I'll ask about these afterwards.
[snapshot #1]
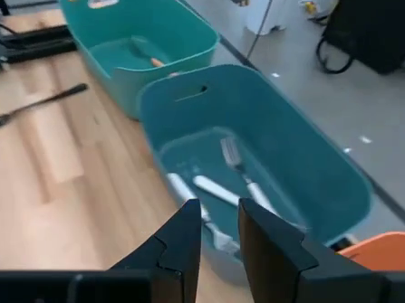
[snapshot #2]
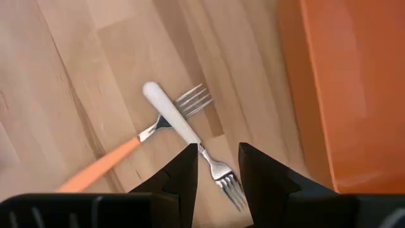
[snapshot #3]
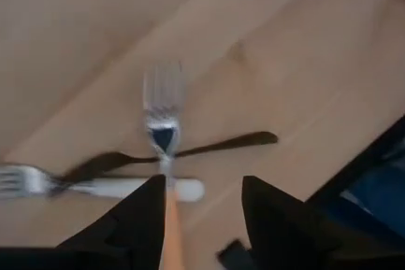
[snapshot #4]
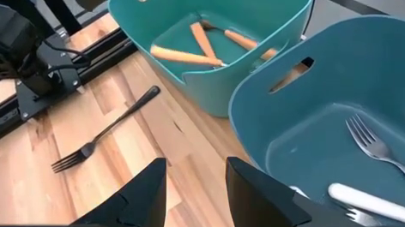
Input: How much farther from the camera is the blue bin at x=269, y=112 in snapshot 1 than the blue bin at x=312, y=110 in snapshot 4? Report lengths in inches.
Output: 3.1 in.
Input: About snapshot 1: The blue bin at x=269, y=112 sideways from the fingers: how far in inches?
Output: Right by 3.8 in.
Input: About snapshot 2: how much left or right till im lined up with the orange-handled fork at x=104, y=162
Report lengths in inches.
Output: Left by 4.7 in.
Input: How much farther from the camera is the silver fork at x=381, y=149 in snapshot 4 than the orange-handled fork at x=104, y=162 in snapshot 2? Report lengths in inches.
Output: 2.8 in.
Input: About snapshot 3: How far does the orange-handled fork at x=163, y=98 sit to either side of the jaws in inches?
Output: Left by 0.9 in.
